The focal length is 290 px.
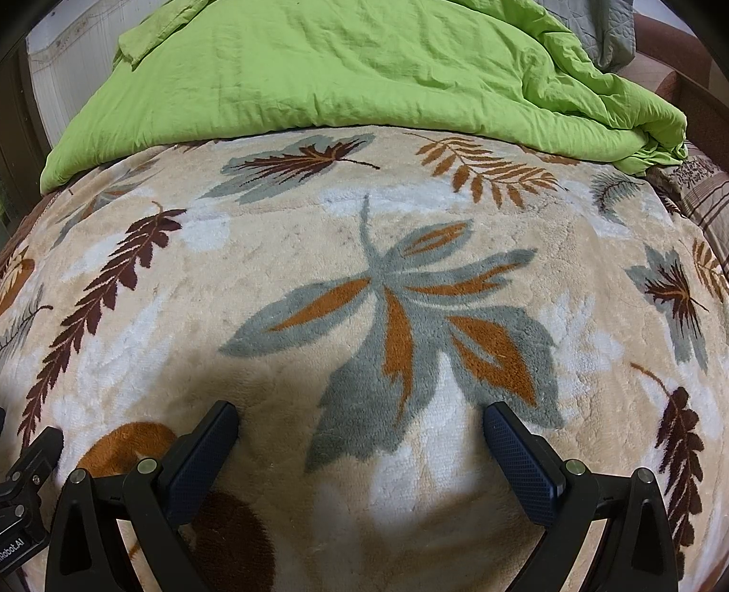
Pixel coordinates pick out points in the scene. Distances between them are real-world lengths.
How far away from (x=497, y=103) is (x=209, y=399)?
0.419 metres

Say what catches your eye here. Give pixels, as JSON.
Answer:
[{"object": "striped cushion", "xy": [718, 214]}, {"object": "grey quilt", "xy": [595, 23]}]

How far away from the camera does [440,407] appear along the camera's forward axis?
0.103 meters

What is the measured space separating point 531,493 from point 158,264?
224 millimetres

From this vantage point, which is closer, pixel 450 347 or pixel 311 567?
pixel 311 567

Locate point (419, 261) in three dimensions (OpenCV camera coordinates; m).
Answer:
(0.029, -0.019, 0.153)

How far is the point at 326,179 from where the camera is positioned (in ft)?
0.696

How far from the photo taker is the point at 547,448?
68mm

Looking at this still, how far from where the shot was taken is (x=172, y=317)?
131 millimetres

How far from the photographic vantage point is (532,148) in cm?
30.1

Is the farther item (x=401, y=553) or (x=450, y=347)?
(x=450, y=347)

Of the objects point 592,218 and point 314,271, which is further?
point 592,218

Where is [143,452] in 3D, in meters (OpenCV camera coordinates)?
(-0.095, 0.064, 0.084)

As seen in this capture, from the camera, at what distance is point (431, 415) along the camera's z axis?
0.101 m

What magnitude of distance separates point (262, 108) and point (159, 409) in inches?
13.10

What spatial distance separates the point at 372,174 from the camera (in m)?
0.216

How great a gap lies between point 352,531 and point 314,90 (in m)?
0.391

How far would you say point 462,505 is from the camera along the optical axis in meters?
0.077
